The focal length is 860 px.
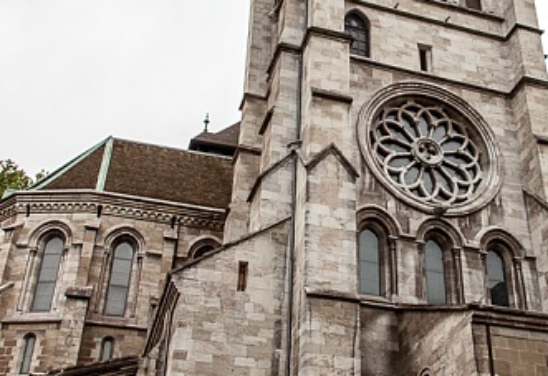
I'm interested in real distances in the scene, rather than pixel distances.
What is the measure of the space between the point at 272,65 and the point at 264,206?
677 cm

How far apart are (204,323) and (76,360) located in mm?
7730

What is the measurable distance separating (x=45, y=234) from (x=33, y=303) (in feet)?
7.18

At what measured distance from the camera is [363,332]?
18.6 m

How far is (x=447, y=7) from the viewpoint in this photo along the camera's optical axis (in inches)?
1019

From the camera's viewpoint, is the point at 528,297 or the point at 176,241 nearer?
the point at 528,297

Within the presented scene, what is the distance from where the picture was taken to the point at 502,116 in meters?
24.2

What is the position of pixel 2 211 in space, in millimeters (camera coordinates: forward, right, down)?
(27875, -8335, 675)

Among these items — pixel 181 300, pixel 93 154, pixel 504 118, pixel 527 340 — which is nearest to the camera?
pixel 527 340

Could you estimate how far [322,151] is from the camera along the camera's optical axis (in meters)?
20.6

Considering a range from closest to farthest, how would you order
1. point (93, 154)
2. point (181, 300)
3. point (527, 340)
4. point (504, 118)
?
point (527, 340) → point (181, 300) → point (504, 118) → point (93, 154)

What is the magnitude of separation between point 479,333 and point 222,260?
6.43m

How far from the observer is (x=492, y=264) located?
850 inches

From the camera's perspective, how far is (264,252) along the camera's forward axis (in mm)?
19873

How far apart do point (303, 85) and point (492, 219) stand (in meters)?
6.12

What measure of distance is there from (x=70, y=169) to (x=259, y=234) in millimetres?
11938

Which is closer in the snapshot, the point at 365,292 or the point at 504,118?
the point at 365,292

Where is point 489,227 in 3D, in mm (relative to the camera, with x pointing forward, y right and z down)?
(21684, 5525, 1033)

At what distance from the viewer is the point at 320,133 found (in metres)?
21.2

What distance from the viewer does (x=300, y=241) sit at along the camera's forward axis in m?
19.7

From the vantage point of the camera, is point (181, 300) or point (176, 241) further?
point (176, 241)

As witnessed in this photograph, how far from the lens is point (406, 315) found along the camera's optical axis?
18593 millimetres

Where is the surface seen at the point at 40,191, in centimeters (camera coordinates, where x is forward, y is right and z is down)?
(2791, -722, 7)
